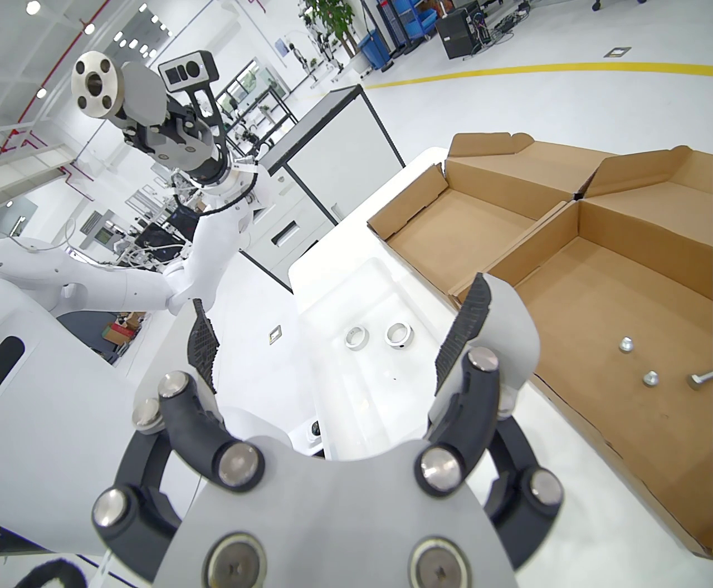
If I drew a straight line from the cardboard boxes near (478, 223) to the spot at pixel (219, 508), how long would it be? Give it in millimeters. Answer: approx. 568 millimeters
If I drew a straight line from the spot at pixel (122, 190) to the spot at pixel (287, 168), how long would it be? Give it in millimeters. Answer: approx. 5966 millimeters
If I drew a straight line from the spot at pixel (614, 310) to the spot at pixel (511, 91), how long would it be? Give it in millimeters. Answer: approx. 2469 millimeters
